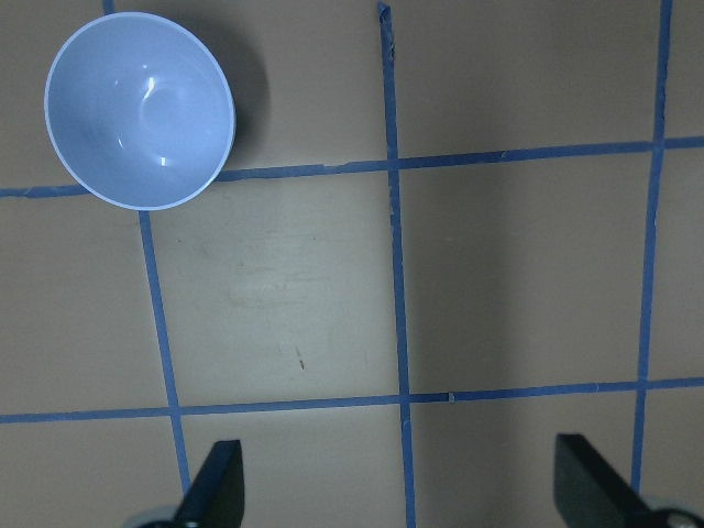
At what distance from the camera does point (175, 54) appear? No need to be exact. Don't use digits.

forty-two centimetres

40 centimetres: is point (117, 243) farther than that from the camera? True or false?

true

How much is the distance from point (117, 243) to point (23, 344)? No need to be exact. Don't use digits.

fifteen centimetres

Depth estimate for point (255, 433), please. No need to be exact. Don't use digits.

fifty-four centimetres

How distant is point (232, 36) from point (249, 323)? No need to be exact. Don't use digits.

twenty-seven centimetres

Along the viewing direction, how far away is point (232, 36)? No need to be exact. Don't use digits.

forty-five centimetres

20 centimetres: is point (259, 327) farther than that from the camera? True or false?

true

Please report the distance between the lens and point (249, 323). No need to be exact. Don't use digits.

fifty-one centimetres

